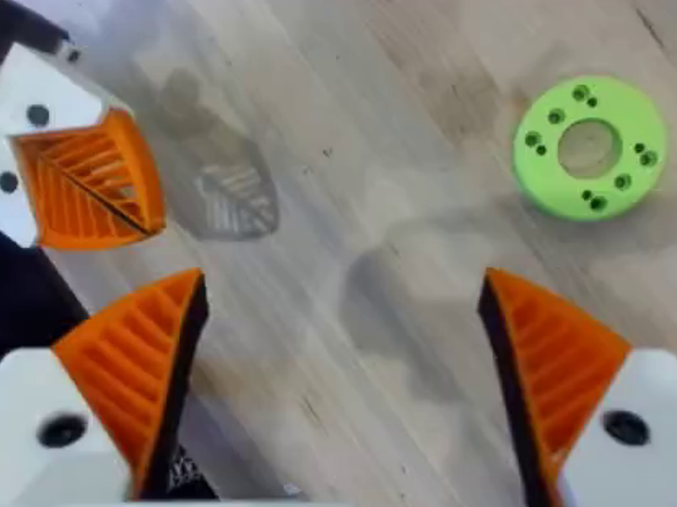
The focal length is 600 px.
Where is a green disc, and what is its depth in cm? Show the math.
Location: (588, 144)
Edge pixels: (539, 97), (640, 198)
Apparent span = √((640 − 539)² + (198 − 97)²) = 143 px
Actual span ≈ 8.9 cm
Depth = focal length × actual span / apparent span = 600 × 8.9 / 143 = 37.3 cm
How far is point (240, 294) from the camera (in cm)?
46.5
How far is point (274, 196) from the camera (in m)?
0.449
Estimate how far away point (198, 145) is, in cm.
45.9
